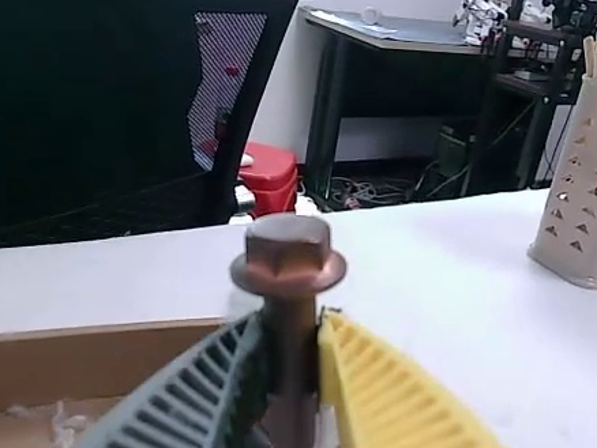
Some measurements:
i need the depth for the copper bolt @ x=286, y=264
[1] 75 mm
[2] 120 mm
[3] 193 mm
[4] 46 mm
2
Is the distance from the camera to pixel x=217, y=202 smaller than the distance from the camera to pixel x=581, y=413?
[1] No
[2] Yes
1
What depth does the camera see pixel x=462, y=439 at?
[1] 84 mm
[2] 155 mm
1
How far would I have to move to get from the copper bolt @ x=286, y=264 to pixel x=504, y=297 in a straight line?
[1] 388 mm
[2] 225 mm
1
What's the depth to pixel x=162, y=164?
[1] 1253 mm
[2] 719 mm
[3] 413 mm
2
